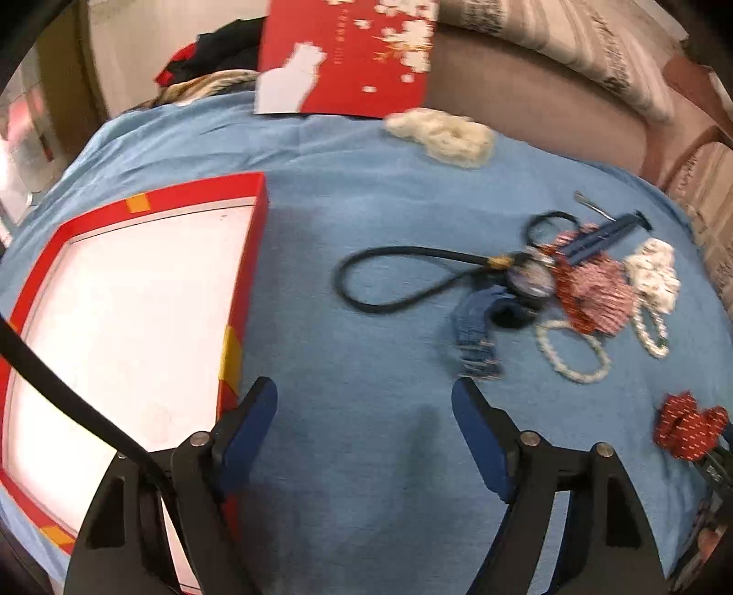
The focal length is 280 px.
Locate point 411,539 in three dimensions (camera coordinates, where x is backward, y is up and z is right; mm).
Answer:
(-92, -104, 21)

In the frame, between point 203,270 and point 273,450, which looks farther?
point 203,270

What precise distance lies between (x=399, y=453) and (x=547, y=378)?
0.328ft

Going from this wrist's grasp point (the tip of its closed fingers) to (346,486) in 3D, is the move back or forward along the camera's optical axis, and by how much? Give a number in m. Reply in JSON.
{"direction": "back", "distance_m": 0.024}

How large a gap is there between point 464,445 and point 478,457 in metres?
0.044

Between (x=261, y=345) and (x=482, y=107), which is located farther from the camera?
(x=482, y=107)

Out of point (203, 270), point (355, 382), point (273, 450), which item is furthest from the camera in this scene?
point (203, 270)

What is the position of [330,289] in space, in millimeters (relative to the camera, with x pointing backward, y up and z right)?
(-162, 9, -20)

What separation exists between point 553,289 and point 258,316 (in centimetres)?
18.2

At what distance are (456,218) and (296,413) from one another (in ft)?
0.573

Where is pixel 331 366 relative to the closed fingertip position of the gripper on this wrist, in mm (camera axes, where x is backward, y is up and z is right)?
(-7, 5, -16)

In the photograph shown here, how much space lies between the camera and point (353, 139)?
0.273m

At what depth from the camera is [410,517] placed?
99 millimetres

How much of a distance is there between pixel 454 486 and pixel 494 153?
0.360 meters

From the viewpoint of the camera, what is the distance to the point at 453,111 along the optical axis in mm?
374

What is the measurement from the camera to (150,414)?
0.353 ft

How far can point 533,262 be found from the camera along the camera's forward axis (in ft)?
0.523

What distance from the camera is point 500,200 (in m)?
0.227

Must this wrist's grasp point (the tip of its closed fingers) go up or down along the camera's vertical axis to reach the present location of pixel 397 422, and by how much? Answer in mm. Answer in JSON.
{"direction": "down", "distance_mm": 20}

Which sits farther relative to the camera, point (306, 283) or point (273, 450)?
point (306, 283)

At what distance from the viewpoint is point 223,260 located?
163mm

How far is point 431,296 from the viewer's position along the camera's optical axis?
165 millimetres

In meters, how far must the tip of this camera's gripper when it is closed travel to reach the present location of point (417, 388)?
0.027

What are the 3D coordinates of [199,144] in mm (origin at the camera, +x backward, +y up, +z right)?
(-272, 207, -211)

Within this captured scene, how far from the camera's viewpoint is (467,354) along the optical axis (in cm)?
13.9

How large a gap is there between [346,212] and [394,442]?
0.509ft

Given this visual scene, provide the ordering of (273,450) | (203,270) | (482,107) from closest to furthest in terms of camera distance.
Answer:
(273,450)
(203,270)
(482,107)
